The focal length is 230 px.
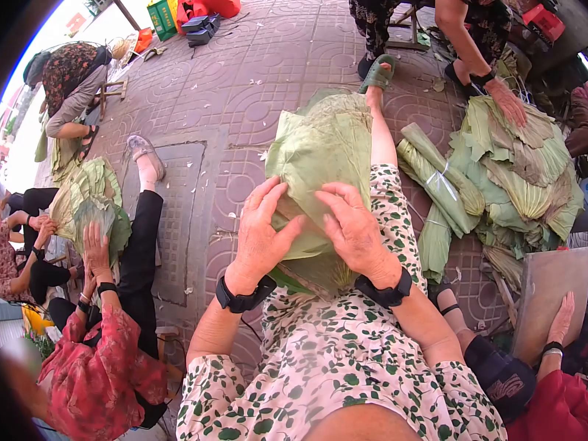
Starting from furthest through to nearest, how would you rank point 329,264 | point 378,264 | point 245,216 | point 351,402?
point 329,264 → point 245,216 → point 378,264 → point 351,402

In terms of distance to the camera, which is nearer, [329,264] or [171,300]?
[329,264]

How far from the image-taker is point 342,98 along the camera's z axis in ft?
1.055

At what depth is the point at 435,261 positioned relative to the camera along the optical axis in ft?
1.874

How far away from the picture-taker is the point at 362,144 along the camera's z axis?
341 mm

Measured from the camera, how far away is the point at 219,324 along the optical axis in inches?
11.91

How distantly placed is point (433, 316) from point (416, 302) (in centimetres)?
4.0

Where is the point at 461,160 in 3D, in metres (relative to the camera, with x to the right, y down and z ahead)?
(0.583, -0.224, 0.620)

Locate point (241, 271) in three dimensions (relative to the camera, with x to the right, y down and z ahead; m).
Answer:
(-0.073, 0.070, 0.305)

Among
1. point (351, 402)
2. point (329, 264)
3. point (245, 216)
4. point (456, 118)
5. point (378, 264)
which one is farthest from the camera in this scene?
point (456, 118)

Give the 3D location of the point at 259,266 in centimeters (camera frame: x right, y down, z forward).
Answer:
(-4.8, 6.2, 30.3)

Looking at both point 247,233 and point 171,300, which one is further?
point 171,300

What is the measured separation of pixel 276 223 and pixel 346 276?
15.3 cm

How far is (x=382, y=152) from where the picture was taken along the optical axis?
591mm

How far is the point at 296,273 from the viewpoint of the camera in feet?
1.203

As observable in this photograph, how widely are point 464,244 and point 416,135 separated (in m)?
0.429

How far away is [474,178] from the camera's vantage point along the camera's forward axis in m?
0.583

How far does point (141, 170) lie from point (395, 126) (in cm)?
96.9

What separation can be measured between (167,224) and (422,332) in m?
0.893

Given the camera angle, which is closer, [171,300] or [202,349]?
[202,349]

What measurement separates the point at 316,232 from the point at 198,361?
26.8 cm

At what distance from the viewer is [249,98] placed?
833 millimetres

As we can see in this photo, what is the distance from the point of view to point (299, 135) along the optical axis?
34.1 centimetres
